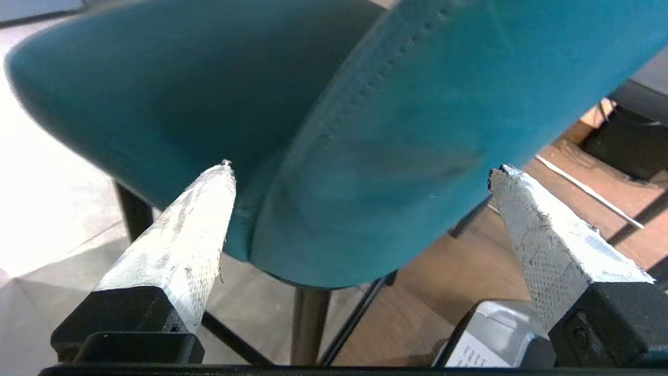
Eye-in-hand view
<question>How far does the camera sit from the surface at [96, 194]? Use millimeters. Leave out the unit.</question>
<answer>926</answer>
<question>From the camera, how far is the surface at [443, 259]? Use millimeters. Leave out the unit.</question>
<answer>981</answer>
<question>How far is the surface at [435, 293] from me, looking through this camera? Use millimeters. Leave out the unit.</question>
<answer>895</answer>
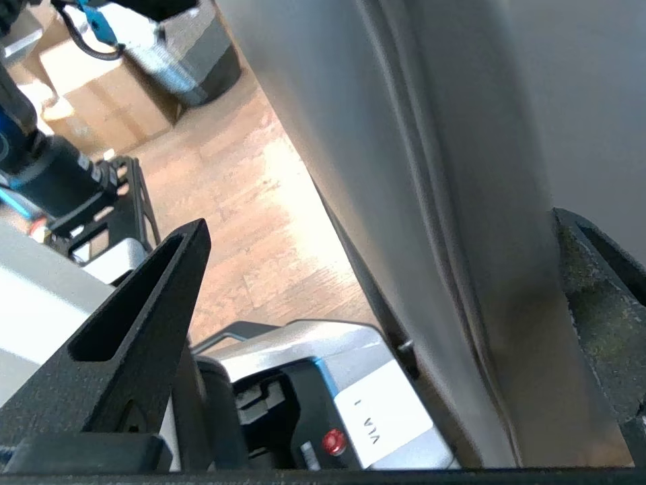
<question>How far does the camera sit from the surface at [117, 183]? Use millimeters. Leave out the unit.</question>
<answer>584</answer>
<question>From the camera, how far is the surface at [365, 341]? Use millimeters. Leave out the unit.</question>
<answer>726</answer>
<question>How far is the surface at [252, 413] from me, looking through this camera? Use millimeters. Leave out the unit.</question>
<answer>698</answer>
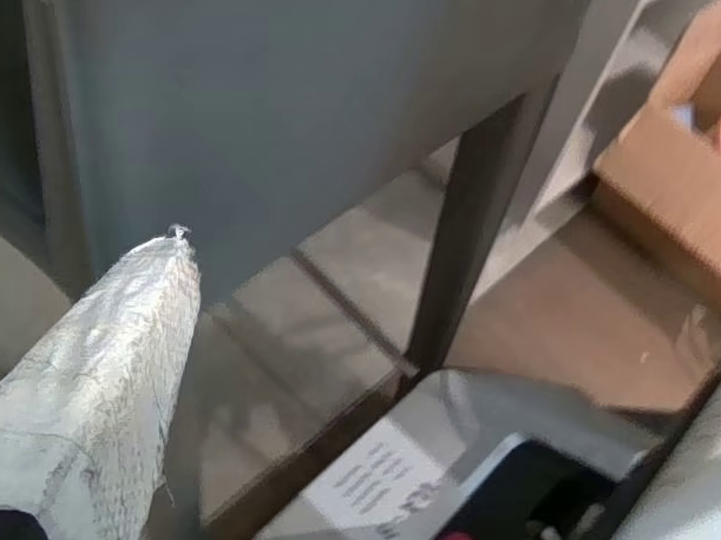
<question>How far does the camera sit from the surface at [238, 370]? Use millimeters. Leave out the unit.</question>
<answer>938</answer>
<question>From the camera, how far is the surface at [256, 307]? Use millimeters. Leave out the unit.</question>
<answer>1002</answer>
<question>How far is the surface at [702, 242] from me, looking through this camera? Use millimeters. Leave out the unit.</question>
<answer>988</answer>
